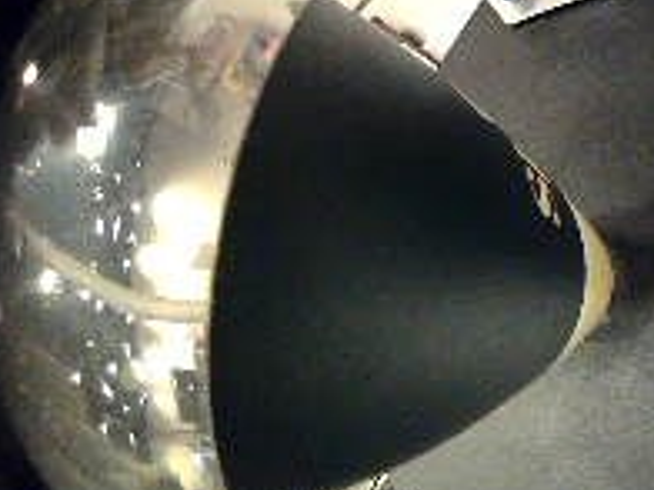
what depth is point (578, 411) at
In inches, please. 3.1in.
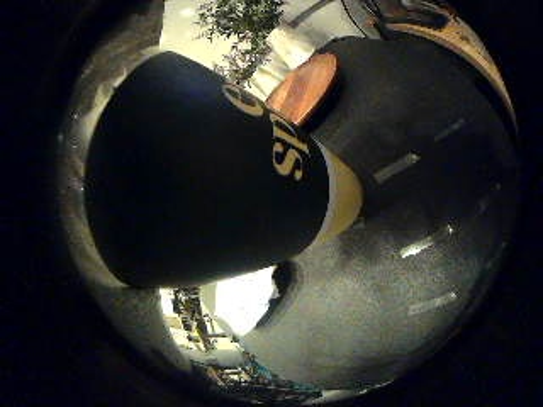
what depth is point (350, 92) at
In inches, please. 6.9in.
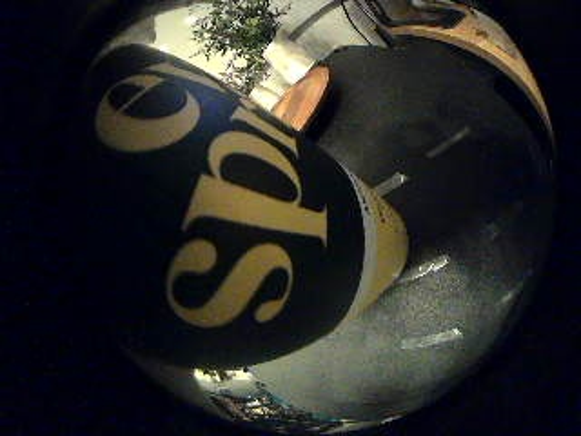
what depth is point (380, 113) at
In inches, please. 5.6in.
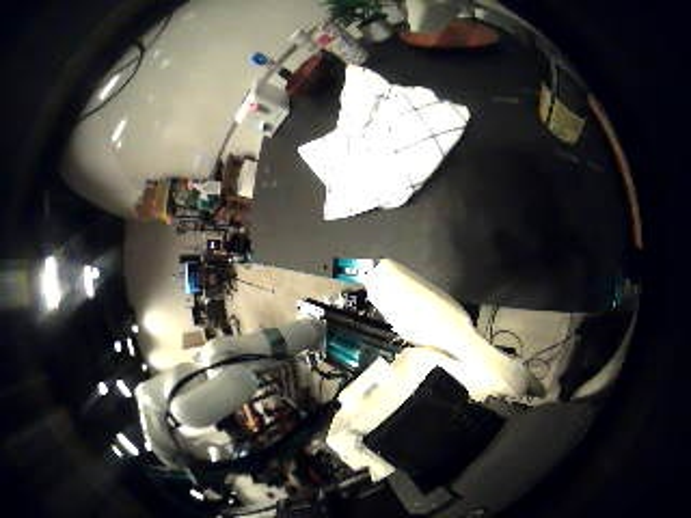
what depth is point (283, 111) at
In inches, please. 19.2in.
